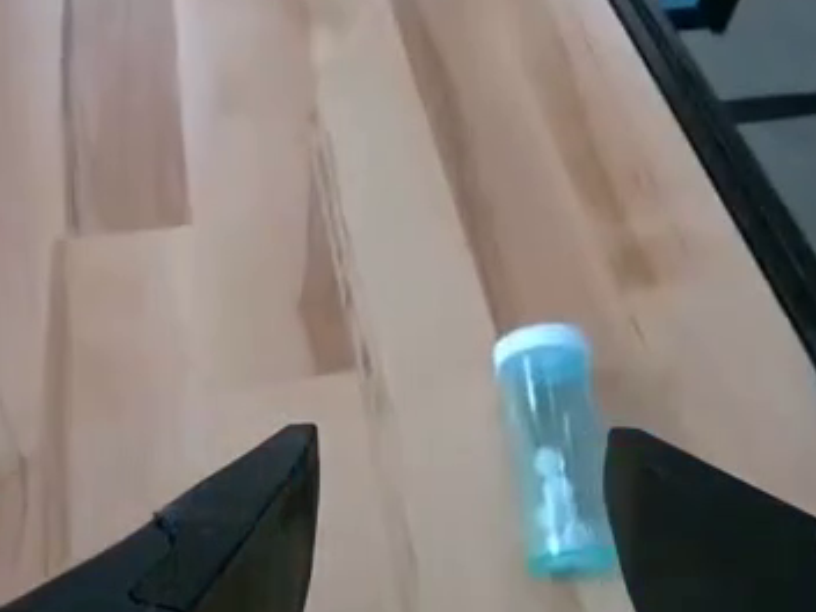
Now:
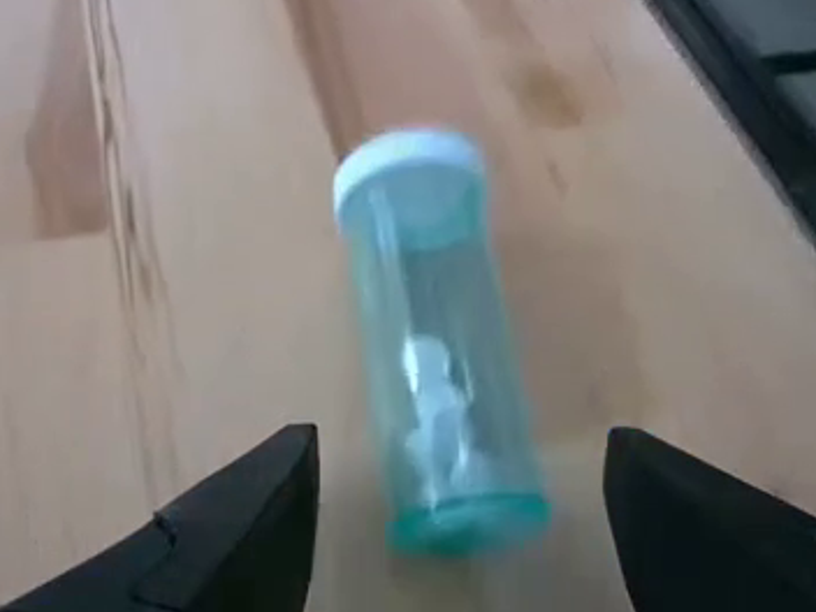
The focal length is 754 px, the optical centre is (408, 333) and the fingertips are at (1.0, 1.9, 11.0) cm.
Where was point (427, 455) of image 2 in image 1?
[550, 521]
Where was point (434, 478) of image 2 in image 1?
[554, 535]
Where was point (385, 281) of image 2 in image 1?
[527, 416]
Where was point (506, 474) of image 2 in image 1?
[594, 533]
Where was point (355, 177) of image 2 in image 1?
[509, 351]
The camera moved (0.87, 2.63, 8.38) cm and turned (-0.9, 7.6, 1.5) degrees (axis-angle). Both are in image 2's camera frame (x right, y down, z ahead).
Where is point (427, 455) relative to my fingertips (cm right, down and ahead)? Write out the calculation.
Match in image 1: (550, 521)
Lens distortion: small
Corrected for the turn = (550, 521) rotated by (0.9, -7.6, -1.5) degrees = (453, 503)
Disparity in y = 503 - 455 = 48 px
Pixels from centre = 503 - 333 = 170 px
Depth = (focal length * move down - pixels from centre * move ahead) / disparity = (754 * 2.63 - 170 * 8.38) / 48 = (1983.02 - 1424.6) / 48 = 558.42 / 48 = 11.6 cm
Right of the camera = (x - centre x) * depth / focal length = (427 - 408) * 11.6 / 754 = 0.3 cm
Down from the camera = (y - centre y) * depth / focal length = (455 - 333) * 11.6 / 754 = 1.9 cm
From the fingertips = (right, down, depth) - fingertips = (0.3, 1.9, 11.6) - (1.0, 1.9, 11.0) = (-0.7, 0.0, 0.6) cm
Between the fingers? maybe
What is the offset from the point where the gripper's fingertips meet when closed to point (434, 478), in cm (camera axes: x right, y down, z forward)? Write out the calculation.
Match in image 1: (554, 535)
Lens distortion: small
Corrected for the turn = (554, 535) rotated by (0.9, -7.6, -1.5) degrees = (457, 517)
Disparity in y = 517 - 478 = 39 px
Pixels from centre = 517 - 333 = 184 px
Depth = (focal length * move down - pixels from centre * move ahead) / disparity = (754 * 2.63 - 184 * 8.38) / 39 = (1983.02 - 1541.92) / 39 = 441.1 / 39 = 11.3 cm
Right of the camera = (x - centre x) * depth / focal length = (434 - 408) * 11.3 / 754 = 0.4 cm
Down from the camera = (y - centre y) * depth / focal length = (478 - 333) * 11.3 / 754 = 2.2 cm
From the fingertips = (right, down, depth) - fingertips = (0.4, 2.2, 11.3) - (1.0, 1.9, 11.0) = (-0.6, 0.3, 0.3) cm
Between the fingers? yes
